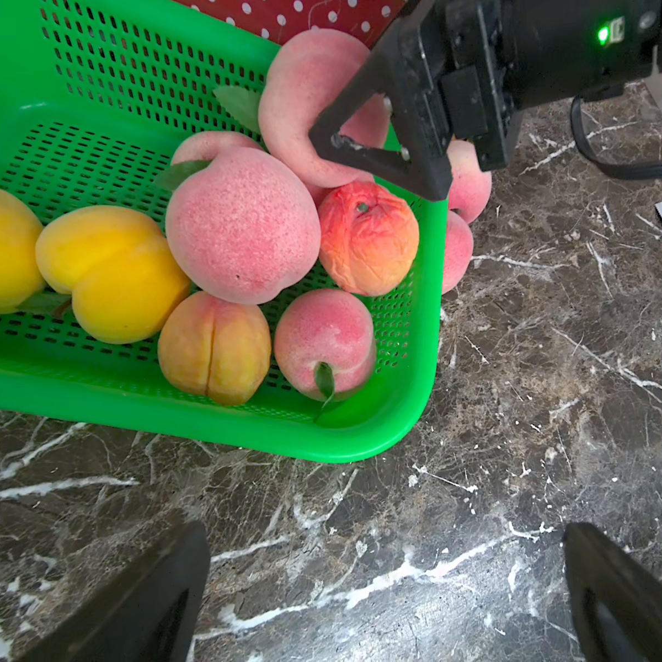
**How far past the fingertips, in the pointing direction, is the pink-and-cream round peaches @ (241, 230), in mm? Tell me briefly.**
The pink-and-cream round peaches @ (241, 230): 127 mm.

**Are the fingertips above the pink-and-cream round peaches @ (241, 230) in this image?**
No.

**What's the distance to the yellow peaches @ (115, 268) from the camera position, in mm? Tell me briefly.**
I'd say 217 mm.

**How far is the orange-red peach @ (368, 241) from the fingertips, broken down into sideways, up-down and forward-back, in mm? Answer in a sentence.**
The move is 9 mm left, 28 mm up and 175 mm forward.

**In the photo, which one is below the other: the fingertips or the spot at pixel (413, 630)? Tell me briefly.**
The spot at pixel (413, 630) appears below the fingertips in the photo.

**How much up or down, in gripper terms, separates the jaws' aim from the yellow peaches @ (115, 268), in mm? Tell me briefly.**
20 mm up in the tool frame.

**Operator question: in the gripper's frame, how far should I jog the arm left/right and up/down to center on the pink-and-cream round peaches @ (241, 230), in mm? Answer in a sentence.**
It's 71 mm left and 45 mm up in the gripper's frame.

